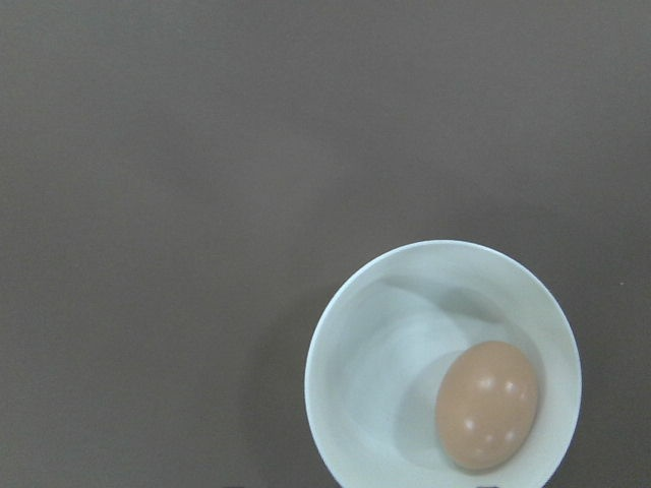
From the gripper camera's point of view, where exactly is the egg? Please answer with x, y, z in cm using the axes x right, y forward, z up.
(7.2, 21.1, -6.9)
